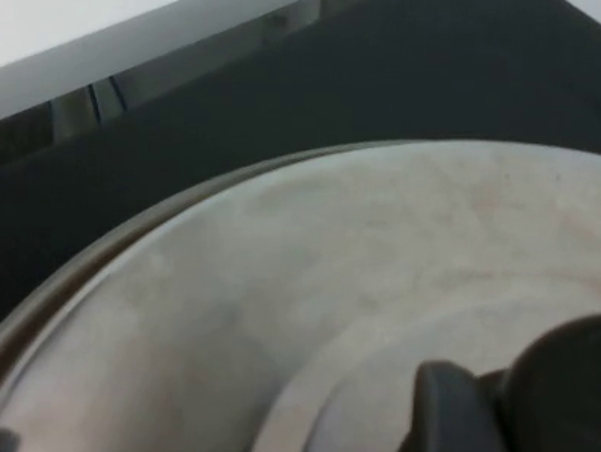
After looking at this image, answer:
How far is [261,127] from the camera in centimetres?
31.5

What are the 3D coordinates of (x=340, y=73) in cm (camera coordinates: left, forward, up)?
(-1.5, 33.5, 5.6)

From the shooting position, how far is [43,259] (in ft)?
0.90

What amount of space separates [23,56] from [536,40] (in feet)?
0.65

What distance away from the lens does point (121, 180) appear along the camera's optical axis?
0.29 meters

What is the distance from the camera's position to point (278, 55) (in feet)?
1.10

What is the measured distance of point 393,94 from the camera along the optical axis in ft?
1.09

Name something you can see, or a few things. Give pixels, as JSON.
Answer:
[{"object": "white ledge", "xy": [77, 43]}]

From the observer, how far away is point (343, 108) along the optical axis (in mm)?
326

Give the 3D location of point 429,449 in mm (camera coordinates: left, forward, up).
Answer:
(-13, 95, -23)

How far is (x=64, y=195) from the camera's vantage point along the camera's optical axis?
0.943 ft

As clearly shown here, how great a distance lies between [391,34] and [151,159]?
112 millimetres

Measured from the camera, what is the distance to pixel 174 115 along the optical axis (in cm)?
31.3

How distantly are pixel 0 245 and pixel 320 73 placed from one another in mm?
131

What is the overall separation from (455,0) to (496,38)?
24 mm
